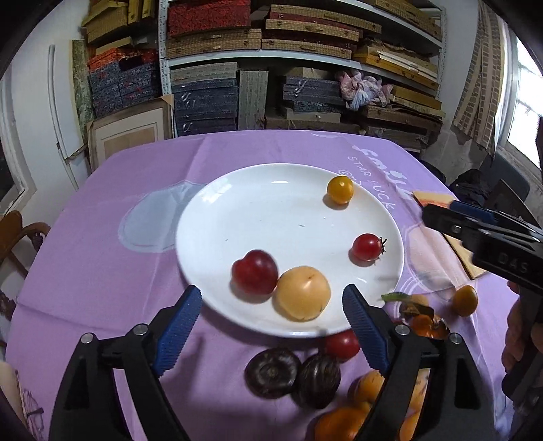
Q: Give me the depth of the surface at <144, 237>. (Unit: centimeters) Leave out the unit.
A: 24
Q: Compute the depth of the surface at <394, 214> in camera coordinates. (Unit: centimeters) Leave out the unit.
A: 30
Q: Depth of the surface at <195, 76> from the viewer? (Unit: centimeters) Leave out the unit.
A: 89
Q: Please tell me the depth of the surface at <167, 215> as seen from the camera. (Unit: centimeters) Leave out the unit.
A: 28
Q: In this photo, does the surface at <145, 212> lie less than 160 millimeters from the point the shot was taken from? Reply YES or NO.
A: NO
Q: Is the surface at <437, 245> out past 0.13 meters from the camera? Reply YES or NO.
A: YES
